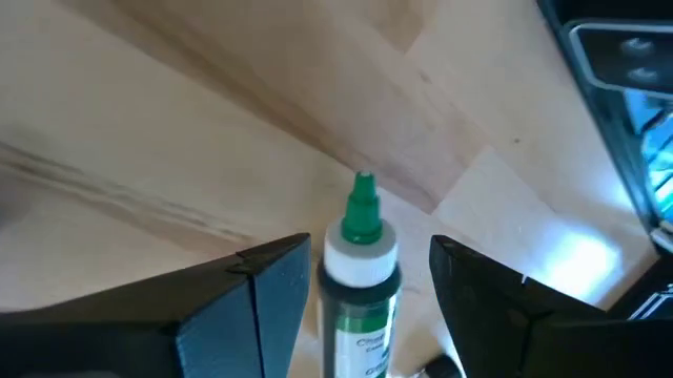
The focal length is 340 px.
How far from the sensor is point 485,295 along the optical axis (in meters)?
0.073

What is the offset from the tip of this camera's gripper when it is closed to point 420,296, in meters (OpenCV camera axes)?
(0.035, 0.046, 0.096)

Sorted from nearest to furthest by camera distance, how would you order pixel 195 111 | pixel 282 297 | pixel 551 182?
pixel 282 297
pixel 195 111
pixel 551 182

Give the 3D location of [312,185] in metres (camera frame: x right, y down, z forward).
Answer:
(-0.011, -0.002, 0.126)

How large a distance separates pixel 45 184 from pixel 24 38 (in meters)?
0.035

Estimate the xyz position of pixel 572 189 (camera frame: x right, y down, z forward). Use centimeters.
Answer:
(15.2, 0.0, 22.4)

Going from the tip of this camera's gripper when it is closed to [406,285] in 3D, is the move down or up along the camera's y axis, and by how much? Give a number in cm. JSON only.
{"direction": "down", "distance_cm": 3.5}

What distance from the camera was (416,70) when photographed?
0.399ft

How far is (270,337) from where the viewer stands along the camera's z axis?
66mm

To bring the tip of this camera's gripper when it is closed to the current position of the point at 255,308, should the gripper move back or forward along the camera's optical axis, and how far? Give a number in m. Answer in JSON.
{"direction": "back", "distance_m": 0.046}

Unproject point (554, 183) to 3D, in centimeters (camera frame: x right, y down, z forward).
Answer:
(13.0, -0.4, 20.9)

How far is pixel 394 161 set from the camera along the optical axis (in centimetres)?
13.9

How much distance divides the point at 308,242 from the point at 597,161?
0.214 meters

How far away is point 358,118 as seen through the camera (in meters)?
0.121

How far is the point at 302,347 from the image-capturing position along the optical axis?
0.578 feet

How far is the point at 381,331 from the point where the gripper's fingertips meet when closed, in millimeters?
29

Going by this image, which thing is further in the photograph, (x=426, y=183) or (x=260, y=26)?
(x=426, y=183)

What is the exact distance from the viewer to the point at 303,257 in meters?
0.095

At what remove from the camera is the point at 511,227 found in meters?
0.212

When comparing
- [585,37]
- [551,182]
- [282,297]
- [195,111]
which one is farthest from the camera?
[551,182]

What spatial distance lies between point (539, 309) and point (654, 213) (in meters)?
0.368

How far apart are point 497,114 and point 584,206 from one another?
147 millimetres

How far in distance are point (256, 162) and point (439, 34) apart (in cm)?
7.7

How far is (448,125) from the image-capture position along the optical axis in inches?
5.63

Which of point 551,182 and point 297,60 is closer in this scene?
point 297,60

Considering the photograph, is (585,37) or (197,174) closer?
(197,174)

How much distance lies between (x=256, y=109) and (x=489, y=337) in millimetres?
86
